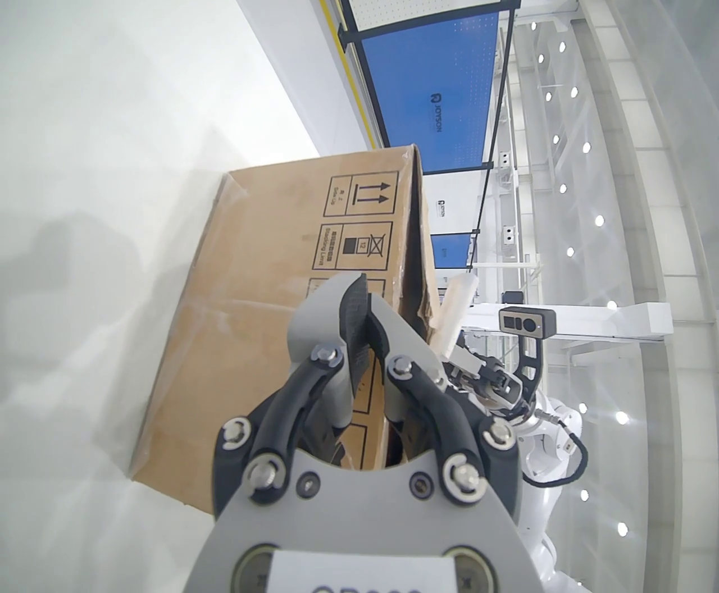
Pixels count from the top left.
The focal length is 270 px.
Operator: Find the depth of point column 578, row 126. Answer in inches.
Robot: 199.3 in.
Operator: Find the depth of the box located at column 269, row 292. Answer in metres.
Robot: 0.160 m.
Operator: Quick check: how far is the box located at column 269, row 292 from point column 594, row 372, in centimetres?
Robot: 699.9 cm.
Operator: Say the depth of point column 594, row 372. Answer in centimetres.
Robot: 518.4 cm.
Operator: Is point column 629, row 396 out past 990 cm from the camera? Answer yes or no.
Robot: No.
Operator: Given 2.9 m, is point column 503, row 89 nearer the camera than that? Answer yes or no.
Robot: Yes.
